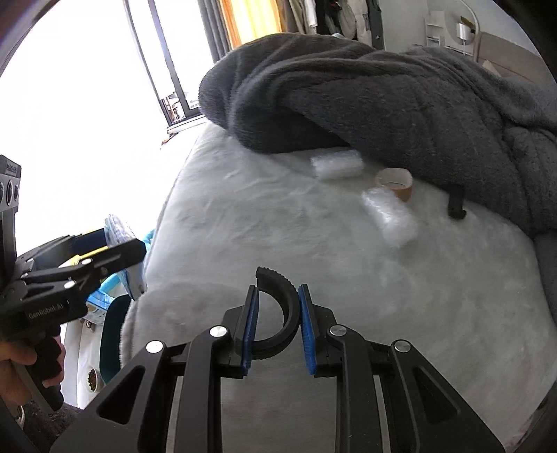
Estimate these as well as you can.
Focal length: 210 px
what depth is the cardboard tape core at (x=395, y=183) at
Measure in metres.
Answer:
0.209
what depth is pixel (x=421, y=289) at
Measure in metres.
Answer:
0.139
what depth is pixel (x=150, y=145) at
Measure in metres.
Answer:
1.583
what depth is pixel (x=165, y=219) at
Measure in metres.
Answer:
0.261
